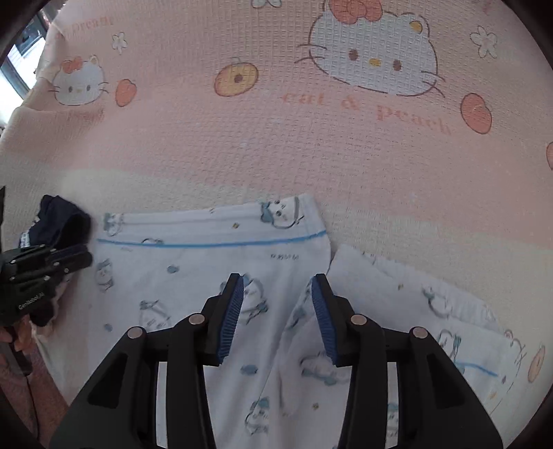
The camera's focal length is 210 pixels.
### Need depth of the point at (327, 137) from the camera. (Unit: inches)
6.7 inches.

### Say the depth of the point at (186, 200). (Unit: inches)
6.8 inches.

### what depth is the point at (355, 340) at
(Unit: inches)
2.7 inches.

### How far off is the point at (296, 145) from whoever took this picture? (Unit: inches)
6.8 inches.

